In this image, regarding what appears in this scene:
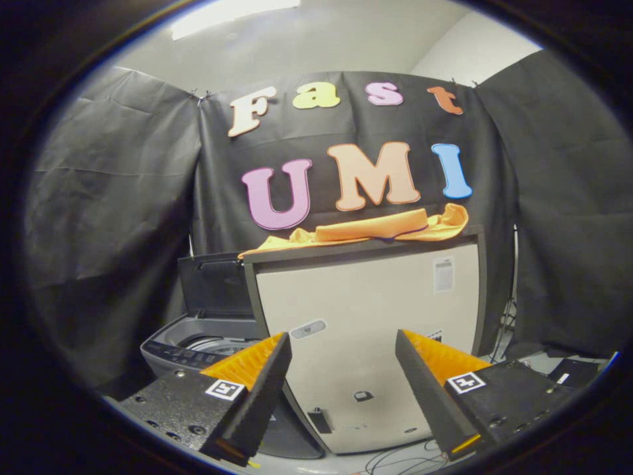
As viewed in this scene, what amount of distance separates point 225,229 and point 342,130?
2.246 feet

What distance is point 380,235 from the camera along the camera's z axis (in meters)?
0.268

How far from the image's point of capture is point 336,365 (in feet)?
0.956

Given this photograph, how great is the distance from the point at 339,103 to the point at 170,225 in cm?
93.9

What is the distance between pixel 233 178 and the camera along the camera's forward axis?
871 millimetres

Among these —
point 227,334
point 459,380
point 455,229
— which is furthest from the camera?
point 227,334

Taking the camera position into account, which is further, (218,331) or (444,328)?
(218,331)

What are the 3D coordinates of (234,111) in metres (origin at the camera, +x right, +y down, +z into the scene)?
(-0.446, -0.735, 0.870)

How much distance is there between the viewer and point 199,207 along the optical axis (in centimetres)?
84.1

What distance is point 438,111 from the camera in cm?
75.0

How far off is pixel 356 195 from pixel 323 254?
555 mm

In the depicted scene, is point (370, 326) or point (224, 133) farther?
point (224, 133)

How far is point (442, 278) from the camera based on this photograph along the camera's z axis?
27.4cm

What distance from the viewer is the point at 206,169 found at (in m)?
0.860

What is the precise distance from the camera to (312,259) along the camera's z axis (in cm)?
29.1

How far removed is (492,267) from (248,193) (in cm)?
113.4

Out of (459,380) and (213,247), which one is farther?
(213,247)

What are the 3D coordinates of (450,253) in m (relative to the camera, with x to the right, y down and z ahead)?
(0.194, 0.026, 0.272)

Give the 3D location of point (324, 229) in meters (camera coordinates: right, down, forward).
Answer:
(0.010, -0.012, 0.280)

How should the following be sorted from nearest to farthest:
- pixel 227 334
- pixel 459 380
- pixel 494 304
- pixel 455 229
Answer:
pixel 459 380
pixel 455 229
pixel 227 334
pixel 494 304

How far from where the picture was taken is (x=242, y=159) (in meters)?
0.863

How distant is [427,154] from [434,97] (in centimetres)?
45.3

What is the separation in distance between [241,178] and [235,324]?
2.157 feet
